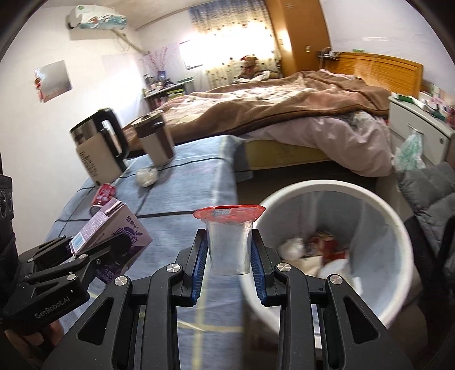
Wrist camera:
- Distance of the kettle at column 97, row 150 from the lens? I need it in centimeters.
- It's 40.2 centimeters away.
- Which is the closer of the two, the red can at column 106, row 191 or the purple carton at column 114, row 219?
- The nearer one is the purple carton.
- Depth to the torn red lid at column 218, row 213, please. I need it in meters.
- Estimated at 0.107 meters.
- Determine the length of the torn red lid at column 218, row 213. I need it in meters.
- 0.043 meters or so.
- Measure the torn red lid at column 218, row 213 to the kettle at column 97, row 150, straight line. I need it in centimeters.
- ~49.5 centimeters
